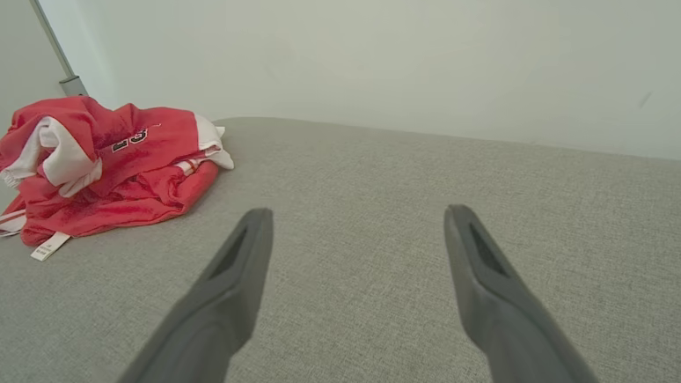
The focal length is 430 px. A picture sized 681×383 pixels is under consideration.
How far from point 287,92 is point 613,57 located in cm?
51.6

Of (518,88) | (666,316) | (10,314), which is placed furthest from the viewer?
(518,88)

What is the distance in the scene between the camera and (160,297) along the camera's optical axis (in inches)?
12.52

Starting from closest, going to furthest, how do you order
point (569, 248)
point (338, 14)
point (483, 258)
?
point (483, 258), point (569, 248), point (338, 14)

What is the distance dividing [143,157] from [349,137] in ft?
0.720

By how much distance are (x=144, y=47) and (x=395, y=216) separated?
33.53 inches

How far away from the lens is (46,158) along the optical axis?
17.07 inches

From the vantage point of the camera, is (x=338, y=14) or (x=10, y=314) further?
(x=338, y=14)

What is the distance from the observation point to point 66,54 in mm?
1042

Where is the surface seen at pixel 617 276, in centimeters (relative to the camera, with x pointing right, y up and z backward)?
(16.4, -5.0, -23.9)

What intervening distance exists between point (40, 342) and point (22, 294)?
0.260 feet

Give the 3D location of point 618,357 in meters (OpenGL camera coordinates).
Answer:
(0.138, -0.082, -0.197)

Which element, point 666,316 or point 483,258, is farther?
point 666,316

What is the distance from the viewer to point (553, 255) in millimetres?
263

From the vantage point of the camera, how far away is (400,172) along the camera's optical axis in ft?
1.297

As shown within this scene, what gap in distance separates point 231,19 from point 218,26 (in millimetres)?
41

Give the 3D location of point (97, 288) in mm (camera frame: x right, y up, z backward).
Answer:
(-192, -77, -350)

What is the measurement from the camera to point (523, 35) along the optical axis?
1.672ft

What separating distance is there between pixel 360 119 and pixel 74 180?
424 millimetres

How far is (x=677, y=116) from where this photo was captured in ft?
1.479

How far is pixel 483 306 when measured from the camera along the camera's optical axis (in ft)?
0.266

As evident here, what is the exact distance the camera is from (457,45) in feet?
1.849

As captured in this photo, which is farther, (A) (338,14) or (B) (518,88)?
(A) (338,14)
